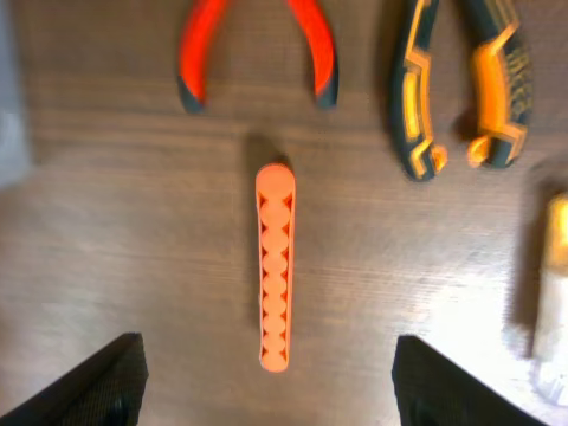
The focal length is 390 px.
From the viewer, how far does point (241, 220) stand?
218 mm

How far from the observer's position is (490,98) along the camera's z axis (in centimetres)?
17.0

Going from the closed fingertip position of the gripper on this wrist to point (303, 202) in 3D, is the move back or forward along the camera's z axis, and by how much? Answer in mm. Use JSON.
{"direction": "forward", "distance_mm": 116}

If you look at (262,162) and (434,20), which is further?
(262,162)

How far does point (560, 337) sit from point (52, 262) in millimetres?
292

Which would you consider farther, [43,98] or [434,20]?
[43,98]

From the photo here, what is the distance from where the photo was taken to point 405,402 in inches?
3.51

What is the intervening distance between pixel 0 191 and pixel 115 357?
21.8cm

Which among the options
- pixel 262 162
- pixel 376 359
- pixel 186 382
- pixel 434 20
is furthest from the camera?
pixel 186 382

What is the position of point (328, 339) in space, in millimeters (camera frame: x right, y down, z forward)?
(27, 77, 236)

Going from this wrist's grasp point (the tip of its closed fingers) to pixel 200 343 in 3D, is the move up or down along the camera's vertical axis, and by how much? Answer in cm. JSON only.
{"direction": "down", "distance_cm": 5.1}

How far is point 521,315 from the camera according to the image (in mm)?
216

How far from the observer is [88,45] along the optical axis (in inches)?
7.80

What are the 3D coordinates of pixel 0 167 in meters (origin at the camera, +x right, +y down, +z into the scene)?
(-0.176, -0.028, 0.227)

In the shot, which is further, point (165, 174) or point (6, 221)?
point (6, 221)

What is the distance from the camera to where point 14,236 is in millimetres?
242

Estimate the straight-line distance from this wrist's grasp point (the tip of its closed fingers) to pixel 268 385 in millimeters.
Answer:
177

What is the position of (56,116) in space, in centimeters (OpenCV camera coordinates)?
(-13.1, -5.5, 21.3)

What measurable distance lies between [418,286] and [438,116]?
3.66 inches

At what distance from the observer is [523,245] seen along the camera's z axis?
0.669ft

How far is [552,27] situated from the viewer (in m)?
0.172

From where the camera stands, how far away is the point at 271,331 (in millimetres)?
215

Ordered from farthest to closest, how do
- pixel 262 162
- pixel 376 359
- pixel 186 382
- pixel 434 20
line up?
1. pixel 186 382
2. pixel 376 359
3. pixel 262 162
4. pixel 434 20

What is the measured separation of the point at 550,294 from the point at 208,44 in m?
0.208

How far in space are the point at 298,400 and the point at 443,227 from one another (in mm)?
146

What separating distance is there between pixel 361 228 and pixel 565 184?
99 mm

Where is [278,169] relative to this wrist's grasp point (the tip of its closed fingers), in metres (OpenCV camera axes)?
(0.002, -0.055, 0.090)
